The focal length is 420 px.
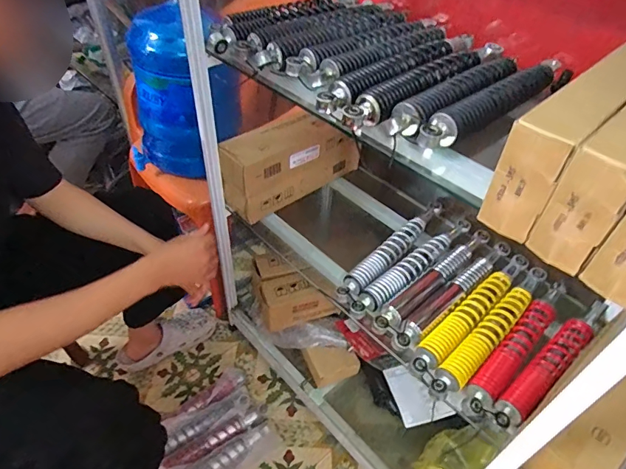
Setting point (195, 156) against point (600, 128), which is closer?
point (600, 128)

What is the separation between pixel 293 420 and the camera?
109.3cm

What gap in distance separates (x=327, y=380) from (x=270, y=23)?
801 mm

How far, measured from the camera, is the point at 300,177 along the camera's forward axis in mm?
938

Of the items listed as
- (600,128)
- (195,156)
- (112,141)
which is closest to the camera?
(600,128)

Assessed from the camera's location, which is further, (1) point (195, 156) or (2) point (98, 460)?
(1) point (195, 156)

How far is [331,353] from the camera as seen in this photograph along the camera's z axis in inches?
41.54

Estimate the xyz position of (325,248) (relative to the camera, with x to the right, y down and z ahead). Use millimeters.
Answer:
(40, 42, 1301)

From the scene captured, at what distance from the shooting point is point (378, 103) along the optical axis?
0.53 m

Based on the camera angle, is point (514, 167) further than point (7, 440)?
No

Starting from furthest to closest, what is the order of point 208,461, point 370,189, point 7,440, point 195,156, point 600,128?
point 370,189
point 195,156
point 208,461
point 7,440
point 600,128

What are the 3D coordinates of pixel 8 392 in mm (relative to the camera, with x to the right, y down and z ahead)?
(-426, 222, 592)

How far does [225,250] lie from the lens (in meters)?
1.06

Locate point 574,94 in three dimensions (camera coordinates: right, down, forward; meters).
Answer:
(0.246, -0.132, 0.398)

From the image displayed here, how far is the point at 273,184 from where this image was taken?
2.921ft

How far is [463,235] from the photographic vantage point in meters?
0.89

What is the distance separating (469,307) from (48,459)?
682 millimetres

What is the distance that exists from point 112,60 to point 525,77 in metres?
0.99

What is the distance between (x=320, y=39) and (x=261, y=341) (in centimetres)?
79.3

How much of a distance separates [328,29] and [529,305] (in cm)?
59.1

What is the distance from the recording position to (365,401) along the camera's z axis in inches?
43.08

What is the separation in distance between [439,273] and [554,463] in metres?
0.34

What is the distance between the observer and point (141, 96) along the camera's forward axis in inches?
39.27
